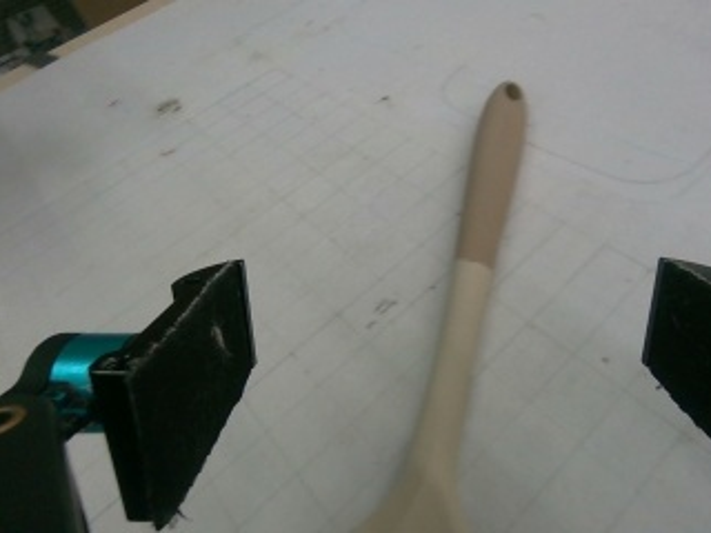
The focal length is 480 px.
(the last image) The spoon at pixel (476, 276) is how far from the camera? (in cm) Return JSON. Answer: {"answer_cm": 19.0}
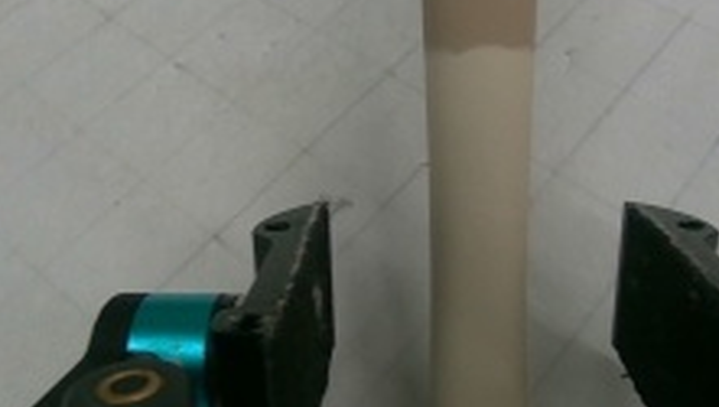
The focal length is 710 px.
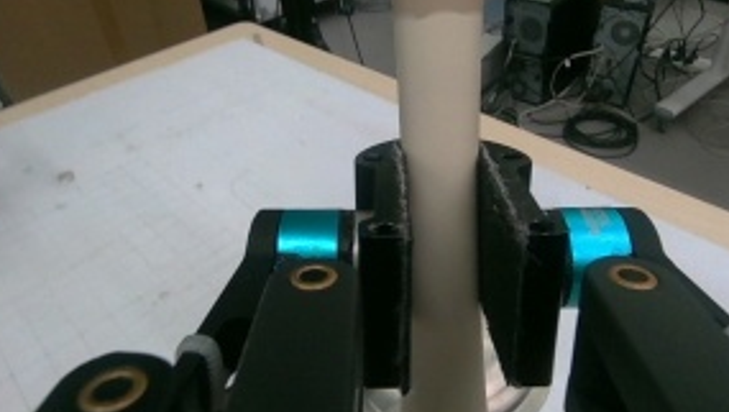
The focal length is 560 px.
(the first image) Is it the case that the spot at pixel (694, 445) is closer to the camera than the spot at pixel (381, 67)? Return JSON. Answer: {"answer": true}
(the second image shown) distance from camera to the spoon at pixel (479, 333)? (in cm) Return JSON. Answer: {"answer_cm": 9.0}
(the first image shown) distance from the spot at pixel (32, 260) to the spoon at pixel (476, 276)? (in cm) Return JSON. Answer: {"answer_cm": 23.5}
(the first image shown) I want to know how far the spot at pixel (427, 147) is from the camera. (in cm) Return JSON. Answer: {"answer_cm": 24.8}
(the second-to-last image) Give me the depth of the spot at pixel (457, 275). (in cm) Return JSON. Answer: {"answer_cm": 9.2}
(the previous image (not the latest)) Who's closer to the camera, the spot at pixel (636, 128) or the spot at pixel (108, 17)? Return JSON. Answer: {"answer": "spot at pixel (636, 128)"}
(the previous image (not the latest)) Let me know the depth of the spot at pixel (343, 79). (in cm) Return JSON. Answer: {"answer_cm": 14.1}
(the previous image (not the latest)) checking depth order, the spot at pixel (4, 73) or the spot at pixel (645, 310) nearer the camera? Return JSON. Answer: {"answer": "spot at pixel (645, 310)"}
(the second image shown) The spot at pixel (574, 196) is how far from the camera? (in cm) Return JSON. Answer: {"answer_cm": 12.2}
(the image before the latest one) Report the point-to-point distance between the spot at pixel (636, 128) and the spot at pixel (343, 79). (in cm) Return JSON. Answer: {"answer_cm": 5.7}
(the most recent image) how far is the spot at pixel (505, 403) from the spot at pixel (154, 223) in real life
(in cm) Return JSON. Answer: {"answer_cm": 35.1}
